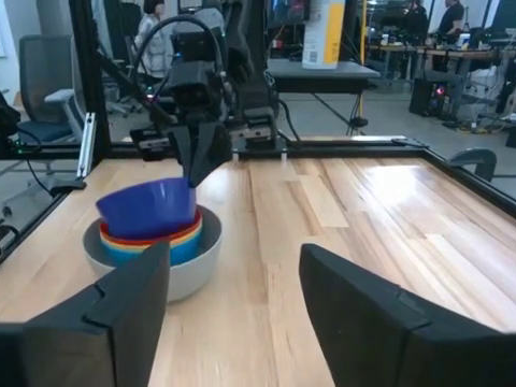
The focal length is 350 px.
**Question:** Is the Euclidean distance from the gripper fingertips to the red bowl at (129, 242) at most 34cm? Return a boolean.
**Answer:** True

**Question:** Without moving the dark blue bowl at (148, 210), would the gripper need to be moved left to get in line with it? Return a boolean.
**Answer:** True

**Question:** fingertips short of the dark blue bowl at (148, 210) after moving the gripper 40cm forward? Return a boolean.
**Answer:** False

